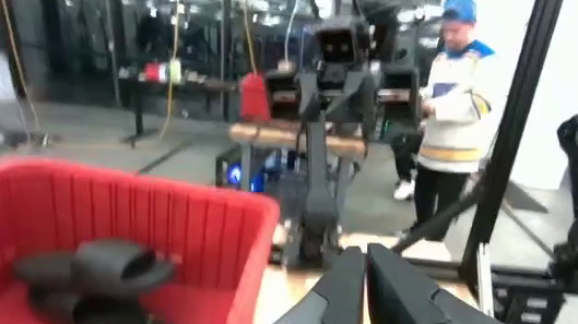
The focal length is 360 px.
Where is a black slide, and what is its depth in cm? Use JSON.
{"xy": [115, 267], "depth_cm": 49.8}
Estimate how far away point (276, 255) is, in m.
0.830
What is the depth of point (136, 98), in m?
4.163
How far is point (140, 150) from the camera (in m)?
3.763
